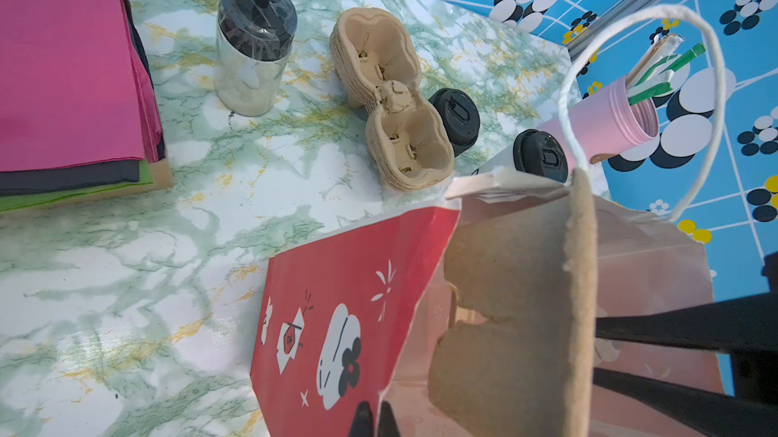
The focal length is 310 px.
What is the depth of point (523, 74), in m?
0.639
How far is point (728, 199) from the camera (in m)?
0.596
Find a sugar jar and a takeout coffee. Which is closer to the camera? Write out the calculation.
Sugar jar: at (251, 53), depth ≈ 26.8 cm
Takeout coffee: at (538, 156), depth ≈ 38.5 cm
Comparison: 26.8 < 38.5
Answer: sugar jar
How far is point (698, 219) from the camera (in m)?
0.631
